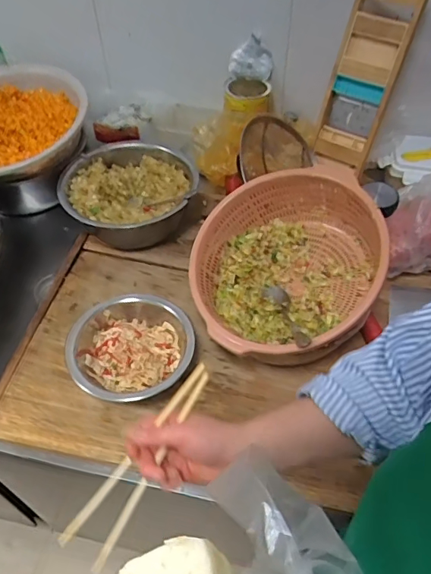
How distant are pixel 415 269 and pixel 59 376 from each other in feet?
2.07

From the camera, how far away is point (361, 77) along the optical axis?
0.89 metres

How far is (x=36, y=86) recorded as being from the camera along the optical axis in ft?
3.43

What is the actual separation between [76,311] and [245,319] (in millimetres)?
295

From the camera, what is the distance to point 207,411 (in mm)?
699

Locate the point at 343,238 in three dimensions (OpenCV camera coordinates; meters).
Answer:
(0.208, -0.079, 0.777)

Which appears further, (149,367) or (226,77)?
(226,77)

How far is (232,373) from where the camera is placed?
28.85 inches

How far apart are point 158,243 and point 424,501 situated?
2.357ft

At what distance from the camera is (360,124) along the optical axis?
0.93m

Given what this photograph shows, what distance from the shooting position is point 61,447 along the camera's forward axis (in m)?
0.65

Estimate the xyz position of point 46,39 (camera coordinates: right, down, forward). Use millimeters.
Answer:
(-421, -616, 1219)

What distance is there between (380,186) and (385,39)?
0.988 ft

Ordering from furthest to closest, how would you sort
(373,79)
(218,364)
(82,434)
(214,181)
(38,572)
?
1. (38,572)
2. (214,181)
3. (373,79)
4. (218,364)
5. (82,434)

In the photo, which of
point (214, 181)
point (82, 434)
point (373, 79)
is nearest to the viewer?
point (82, 434)

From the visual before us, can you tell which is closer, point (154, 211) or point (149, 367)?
point (149, 367)

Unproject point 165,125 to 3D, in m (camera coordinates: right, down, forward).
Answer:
(-0.106, -0.342, 1.031)

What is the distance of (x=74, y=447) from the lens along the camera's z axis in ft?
2.14

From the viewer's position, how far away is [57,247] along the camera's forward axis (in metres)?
1.02

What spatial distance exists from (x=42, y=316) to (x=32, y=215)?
29.5cm

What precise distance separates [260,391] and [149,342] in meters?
0.19

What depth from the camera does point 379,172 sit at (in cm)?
99.6

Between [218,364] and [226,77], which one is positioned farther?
[226,77]
